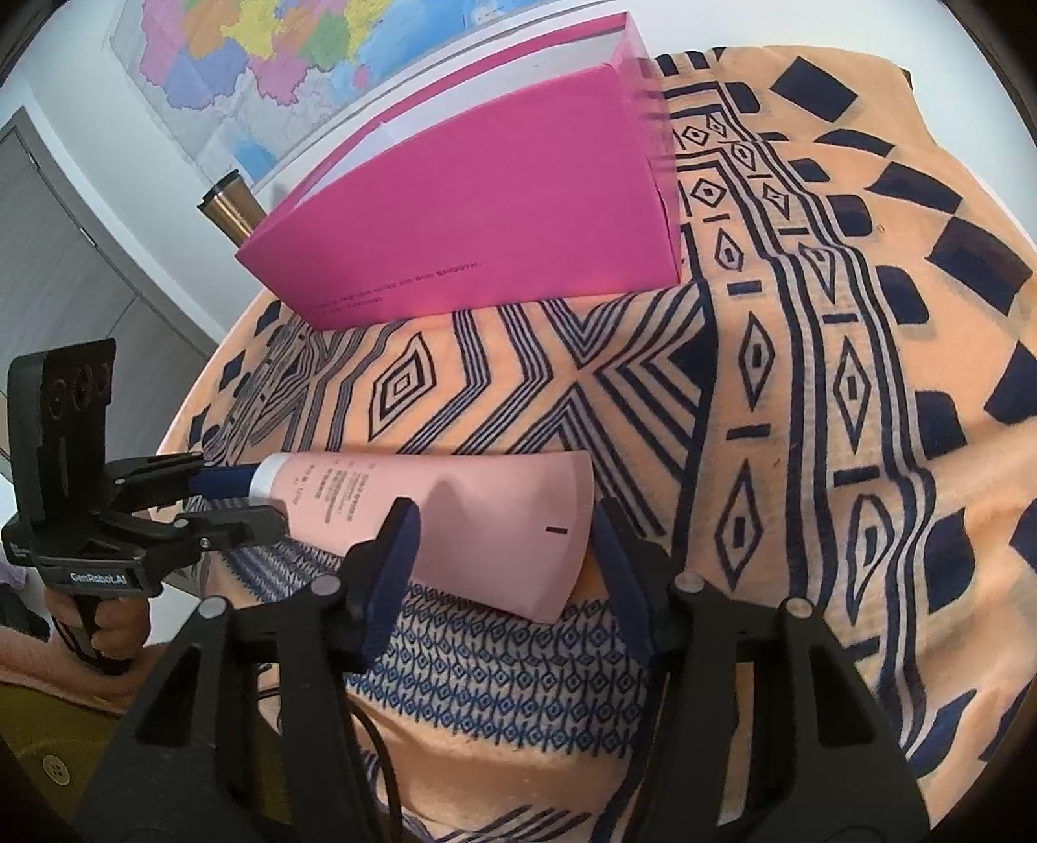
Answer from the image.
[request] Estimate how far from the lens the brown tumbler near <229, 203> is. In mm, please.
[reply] about 425 millimetres
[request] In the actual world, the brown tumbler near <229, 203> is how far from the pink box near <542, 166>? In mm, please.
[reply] about 548 millimetres
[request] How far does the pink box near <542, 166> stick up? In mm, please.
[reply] about 102 millimetres
